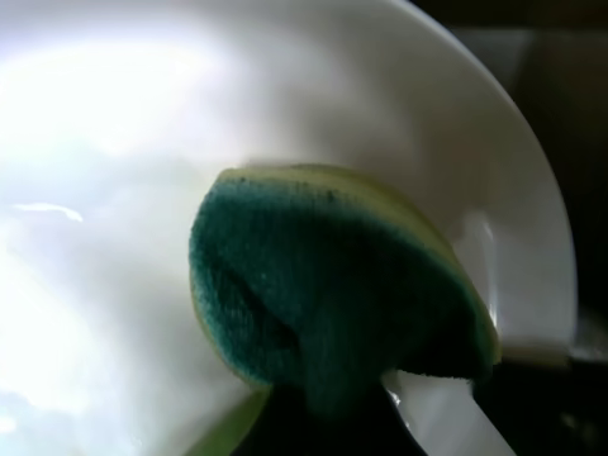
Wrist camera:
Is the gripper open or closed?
It is closed on the item it is holding.

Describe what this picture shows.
A green and yellow sponge, bent where it is gripped, is held against a white plate, with a dark background at the right.

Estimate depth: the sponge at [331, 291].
9 cm.

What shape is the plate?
The plate looks round.

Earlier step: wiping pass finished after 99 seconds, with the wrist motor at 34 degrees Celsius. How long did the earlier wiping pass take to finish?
It took 99 seconds.

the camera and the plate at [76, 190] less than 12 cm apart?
Yes.

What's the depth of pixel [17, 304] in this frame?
9 cm.

